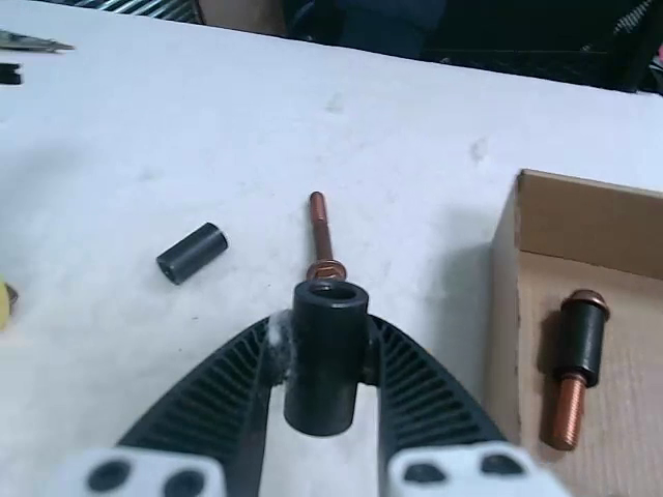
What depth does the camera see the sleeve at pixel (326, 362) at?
4.6 inches
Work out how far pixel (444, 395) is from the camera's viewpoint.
3.8 inches
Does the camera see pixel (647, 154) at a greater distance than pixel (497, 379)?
yes
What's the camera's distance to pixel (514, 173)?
12.3 inches
